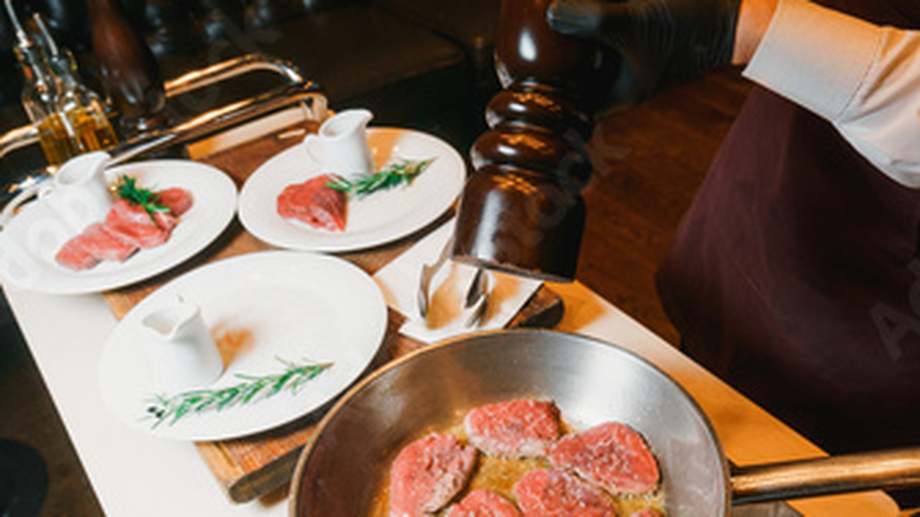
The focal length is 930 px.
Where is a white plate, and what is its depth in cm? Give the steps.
Position in the image: (254, 339)
Edge pixels: (102, 389), (383, 298)
Size in the image = sqrt((383 - 102)**2 + (389 - 298)**2) = 295 px
Physical size ~ 28.3 cm
Distance from the camera = focal length * physical size / size in the image = 930 * 28.3 / 295 = 89.2 cm
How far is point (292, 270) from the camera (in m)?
0.95
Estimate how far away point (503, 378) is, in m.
0.77
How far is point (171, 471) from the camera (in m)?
0.82
